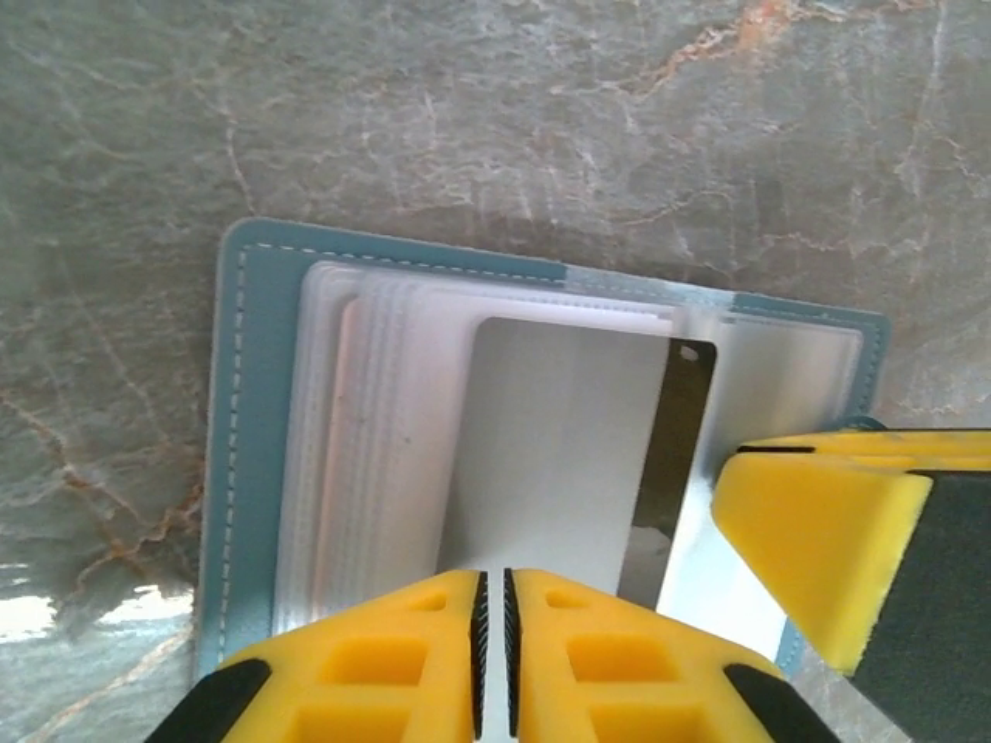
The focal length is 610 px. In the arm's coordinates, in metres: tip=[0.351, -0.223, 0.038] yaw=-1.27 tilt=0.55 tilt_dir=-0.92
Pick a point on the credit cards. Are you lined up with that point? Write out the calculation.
Credit cards: pixel (550, 449)
Spot straight below the gripper: (439, 536)
Error right in the picture ≈ 0.024 m
Error up in the picture ≈ 0.011 m
Picture right, in the arm's axes = (cos(yaw), sin(yaw)) = (cos(-1.27), sin(-1.27)) = (0.296, -0.955)
Picture up, in the arm's axes = (-sin(yaw), cos(yaw)) = (0.955, 0.296)
Move = error right · picture right + error up · picture up = 0.024 · (0.296, -0.955) + 0.011 · (0.955, 0.296) = (0.018, -0.020) m
New position = tip + move = (0.351, -0.223) + (0.018, -0.020) = (0.369, -0.243) m
Distance to move = √(0.018² + (-0.020)²) = 0.027 m
Lined up (within 0.02 m)? 0.027 ≥ 0.02, so no
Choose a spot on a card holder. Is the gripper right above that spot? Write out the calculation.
Card holder: pixel (250, 466)
Spot straight below the gripper: (439, 536)
Error right in the picture ≈ -0.030 m
Error up in the picture ≈ 0.020 m
Picture right, in the arm's axes = (cos(yaw), sin(yaw)) = (cos(-1.27), sin(-1.27)) = (0.296, -0.955)
Picture up, in the arm's axes = (-sin(yaw), cos(yaw)) = (0.955, 0.296)
Move = error right · picture right + error up · picture up = -0.030 · (0.296, -0.955) + 0.020 · (0.955, 0.296) = (0.010, 0.035) m
New position = tip + move = (0.351, -0.223) + (0.010, 0.035) = (0.361, -0.188) m
Distance to move = √(0.010² + 0.035²) = 0.036 m
Lined up (within 0.02 m)? 0.036 ≥ 0.02, so no
